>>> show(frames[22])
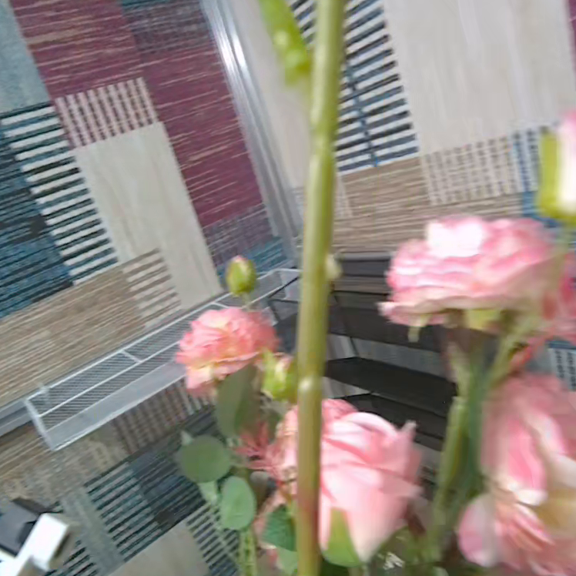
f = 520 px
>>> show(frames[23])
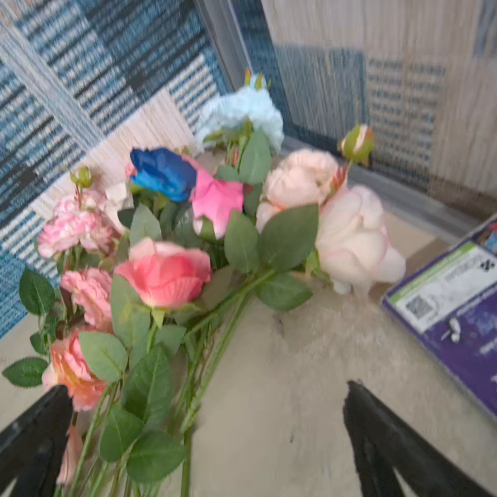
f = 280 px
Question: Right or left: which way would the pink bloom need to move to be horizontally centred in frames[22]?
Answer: left

